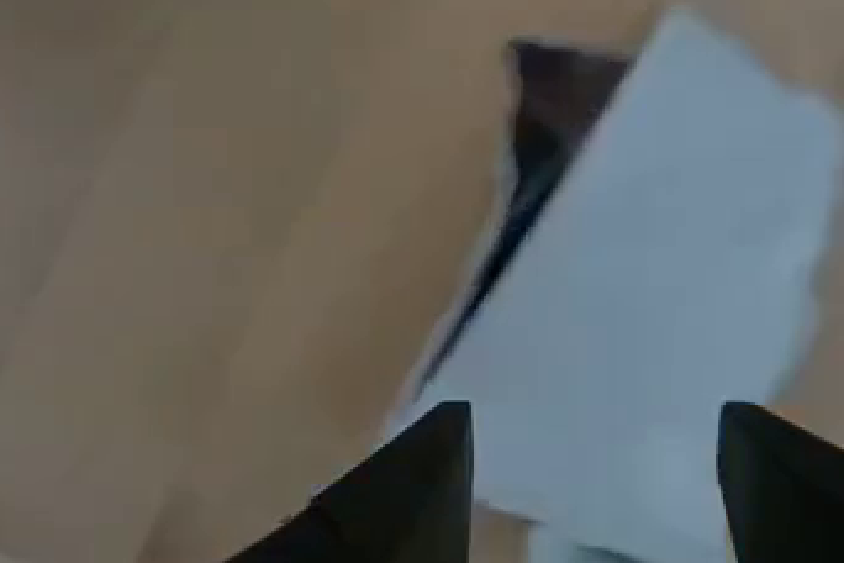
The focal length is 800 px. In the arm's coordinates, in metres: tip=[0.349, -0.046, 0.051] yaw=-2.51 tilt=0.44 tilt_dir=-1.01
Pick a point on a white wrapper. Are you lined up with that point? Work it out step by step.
White wrapper: pixel (665, 309)
Where the gripper would land: (579, 424)
Offset right in the picture ~ 0.017 m
Offset up in the picture ~ 0.023 m
Picture right, in the arm's axes = (cos(yaw), sin(yaw)) = (cos(-2.51), sin(-2.51)) = (-0.807, -0.590)
Picture up, in the arm's axes = (-sin(yaw), cos(yaw)) = (0.590, -0.807)
Move = offset right * picture right + offset up * picture up = 0.017 * (-0.807, -0.590) + 0.023 * (0.590, -0.807) = (0.000, -0.029) m
Target = tip + move = (0.349, -0.046) + (0.000, -0.029) = (0.349, -0.075) m
Length of the move = sqrt(0.000**2 + (-0.029)**2) = 0.029 m
Lined up (within 0.02 m)? 0.029 >= 0.02, so no
